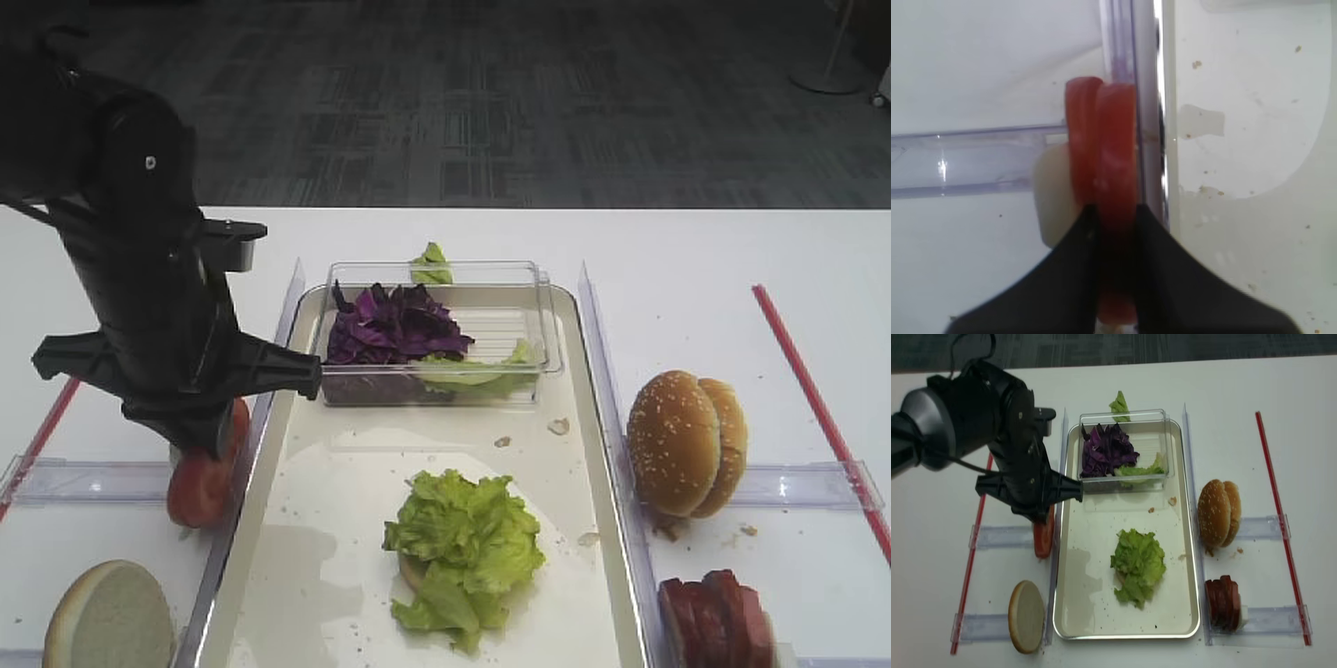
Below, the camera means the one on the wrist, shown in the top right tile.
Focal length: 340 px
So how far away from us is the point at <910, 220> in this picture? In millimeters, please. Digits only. 192
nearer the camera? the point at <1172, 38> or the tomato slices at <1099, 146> tomato slices at <1099, 146>
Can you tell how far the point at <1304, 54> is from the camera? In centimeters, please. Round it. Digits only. 16
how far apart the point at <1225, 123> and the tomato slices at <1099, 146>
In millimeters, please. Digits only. 86
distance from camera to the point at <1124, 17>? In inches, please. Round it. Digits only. 6
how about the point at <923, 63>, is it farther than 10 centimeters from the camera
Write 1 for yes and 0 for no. 1
